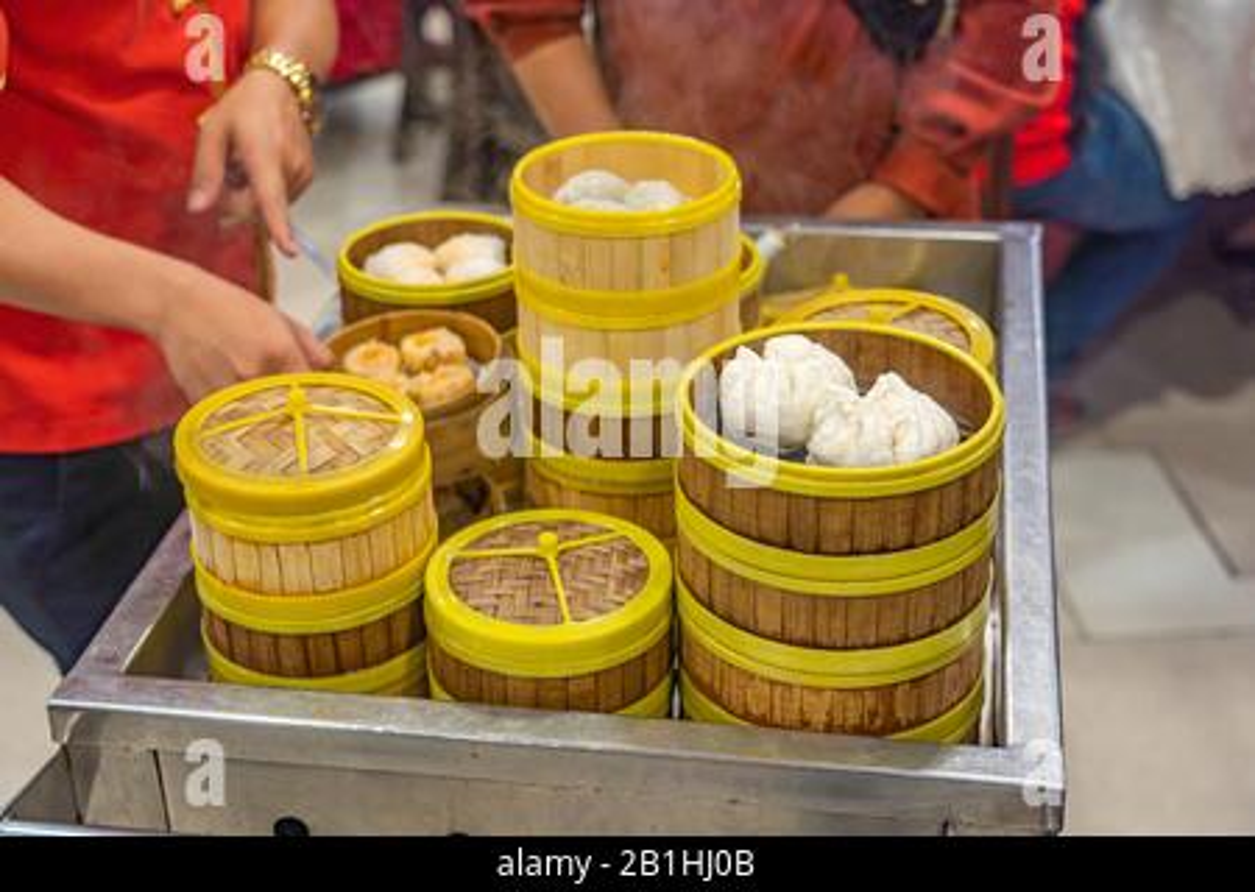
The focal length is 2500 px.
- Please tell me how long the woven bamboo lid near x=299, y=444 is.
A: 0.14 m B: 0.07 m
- A
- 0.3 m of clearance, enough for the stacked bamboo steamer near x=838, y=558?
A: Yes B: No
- A
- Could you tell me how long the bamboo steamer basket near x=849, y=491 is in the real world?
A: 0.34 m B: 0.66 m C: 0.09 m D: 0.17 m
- D
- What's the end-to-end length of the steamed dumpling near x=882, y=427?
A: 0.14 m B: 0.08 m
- B
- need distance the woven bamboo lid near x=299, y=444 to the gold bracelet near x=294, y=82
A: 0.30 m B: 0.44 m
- B
